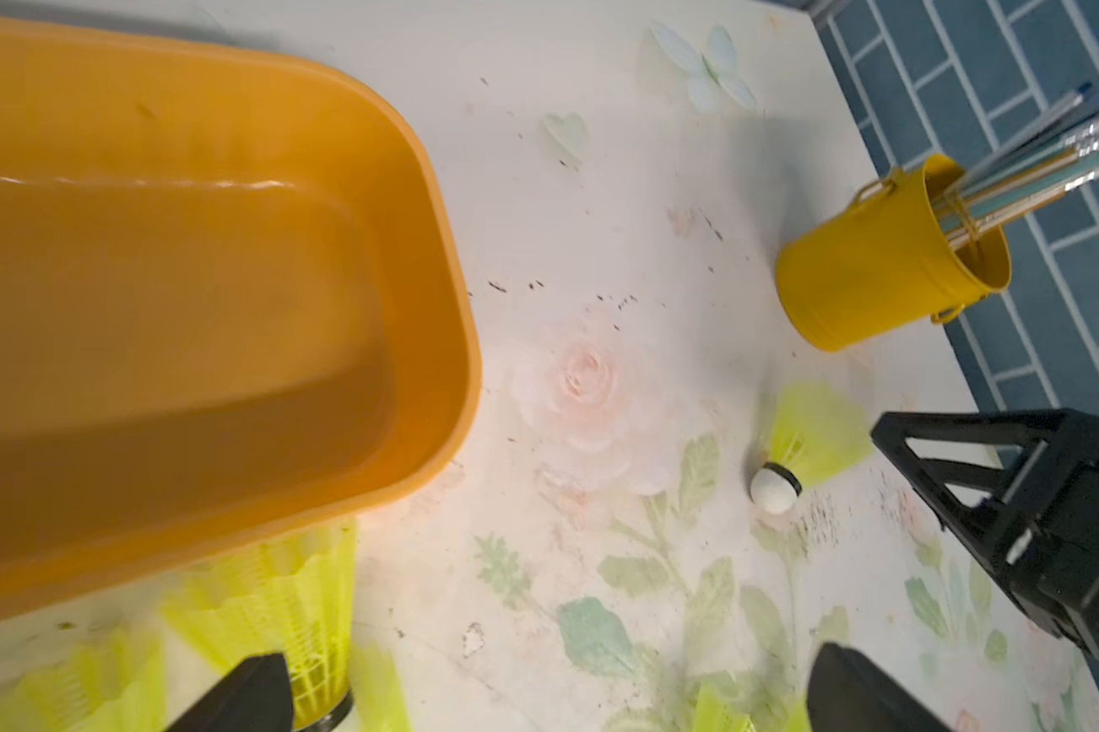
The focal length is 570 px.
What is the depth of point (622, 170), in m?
0.40
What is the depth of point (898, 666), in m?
0.39
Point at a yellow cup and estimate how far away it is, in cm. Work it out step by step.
Location: (867, 273)
Endpoints: (853, 201), (919, 317)
Size in pixels = √((919 - 853)² + (317 - 201)²) = 133 px
True size ≈ 8.7 cm
Depth = focal length × true size / size in pixels = 570 × 8.7 / 133 = 37.3 cm
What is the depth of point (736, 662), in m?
0.32
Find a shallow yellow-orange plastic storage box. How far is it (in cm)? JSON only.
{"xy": [119, 336], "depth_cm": 22.2}
